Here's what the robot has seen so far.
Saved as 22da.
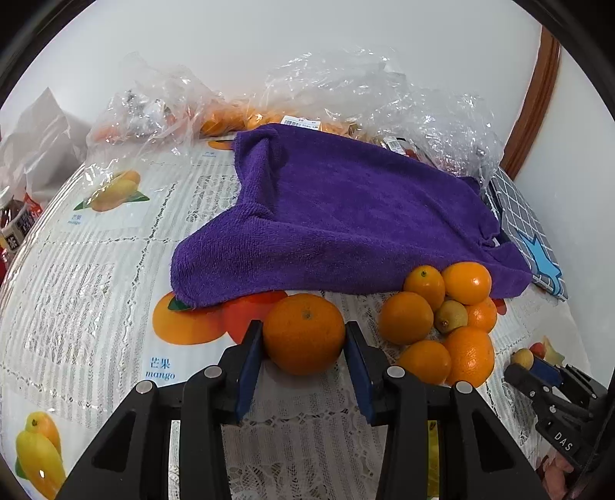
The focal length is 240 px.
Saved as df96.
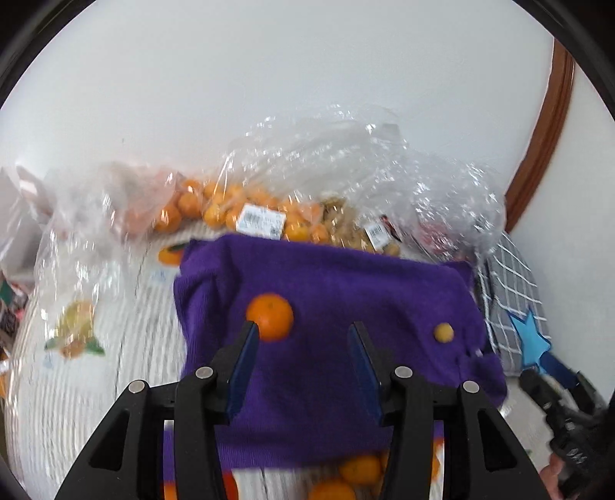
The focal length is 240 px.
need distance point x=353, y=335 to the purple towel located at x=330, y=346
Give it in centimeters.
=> ~12.1 centimetres
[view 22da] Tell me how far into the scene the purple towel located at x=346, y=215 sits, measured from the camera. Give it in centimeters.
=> ~21.0 centimetres
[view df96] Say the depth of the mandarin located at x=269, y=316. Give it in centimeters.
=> ~19.2 centimetres
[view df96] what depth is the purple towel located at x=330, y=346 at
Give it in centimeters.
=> ~21.6 centimetres
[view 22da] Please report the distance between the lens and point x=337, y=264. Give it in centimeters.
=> ~14.4 centimetres
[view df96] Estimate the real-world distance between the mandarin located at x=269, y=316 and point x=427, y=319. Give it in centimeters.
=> ~20.1 centimetres
